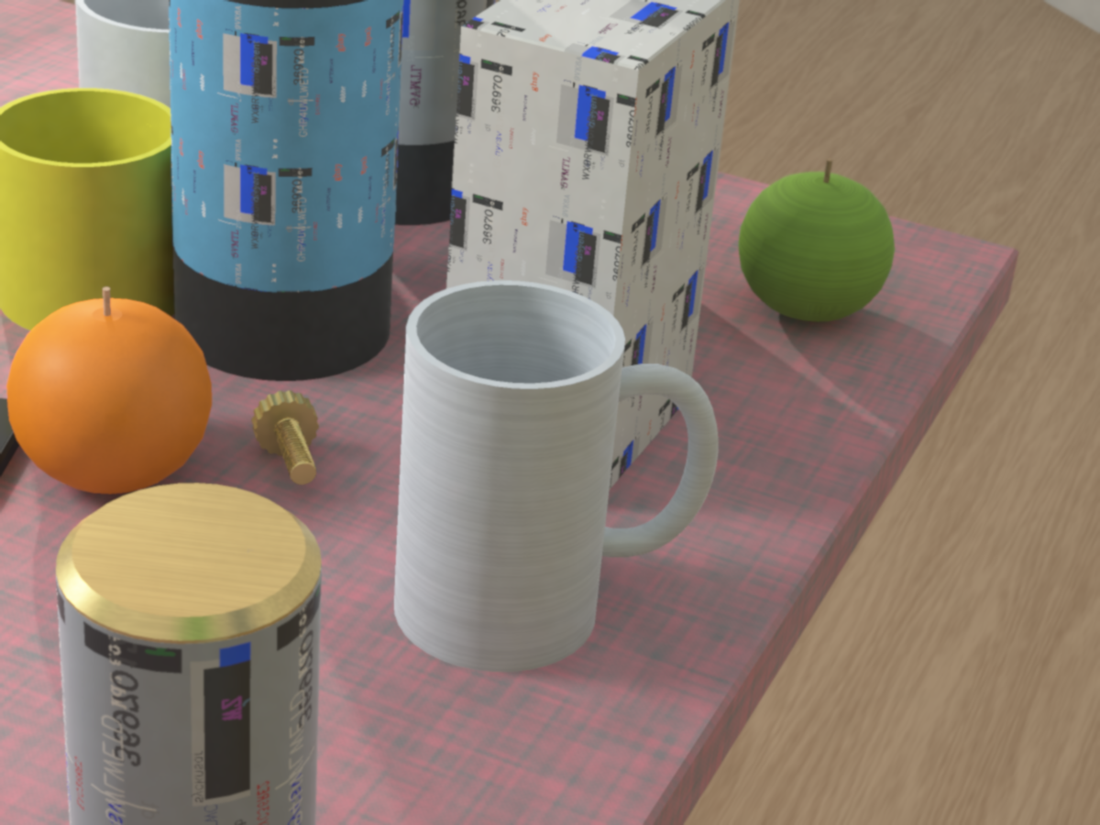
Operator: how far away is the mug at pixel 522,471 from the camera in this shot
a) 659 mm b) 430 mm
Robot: a
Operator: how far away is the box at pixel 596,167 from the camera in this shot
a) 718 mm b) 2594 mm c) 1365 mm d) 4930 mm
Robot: a
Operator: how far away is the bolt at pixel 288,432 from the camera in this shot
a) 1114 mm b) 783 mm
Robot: b
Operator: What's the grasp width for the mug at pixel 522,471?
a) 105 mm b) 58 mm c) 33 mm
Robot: a
